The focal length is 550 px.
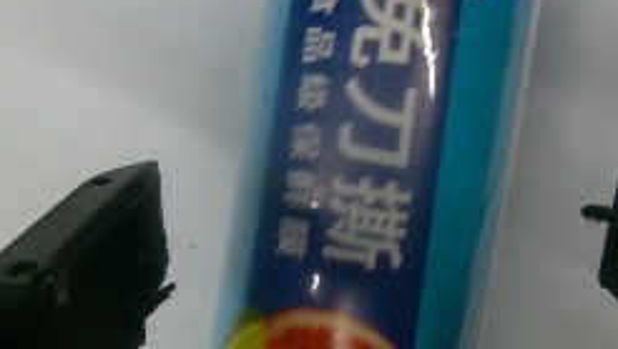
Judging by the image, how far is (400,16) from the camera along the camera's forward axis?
95mm

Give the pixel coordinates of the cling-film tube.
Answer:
(388,169)

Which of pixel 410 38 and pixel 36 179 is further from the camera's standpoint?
pixel 36 179

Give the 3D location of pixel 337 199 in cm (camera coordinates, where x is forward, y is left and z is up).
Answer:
(9.8, -0.5, -0.4)

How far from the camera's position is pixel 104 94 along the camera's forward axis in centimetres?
16.2

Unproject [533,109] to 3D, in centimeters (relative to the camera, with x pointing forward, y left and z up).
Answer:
(15.0, -6.3, 1.8)

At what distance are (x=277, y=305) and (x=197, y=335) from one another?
70 mm

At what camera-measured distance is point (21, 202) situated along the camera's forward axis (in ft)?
0.543

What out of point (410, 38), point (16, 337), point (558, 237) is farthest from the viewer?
point (558, 237)

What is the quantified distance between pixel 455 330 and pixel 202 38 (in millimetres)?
107

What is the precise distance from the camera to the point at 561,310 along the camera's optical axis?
151mm

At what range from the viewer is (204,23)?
0.520ft

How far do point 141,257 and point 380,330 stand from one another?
0.143 feet

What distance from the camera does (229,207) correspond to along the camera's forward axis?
15.9 cm

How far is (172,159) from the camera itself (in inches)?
6.32

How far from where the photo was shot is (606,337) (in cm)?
15.0

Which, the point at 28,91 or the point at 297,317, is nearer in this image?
the point at 297,317

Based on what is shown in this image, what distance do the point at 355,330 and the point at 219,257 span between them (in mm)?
72
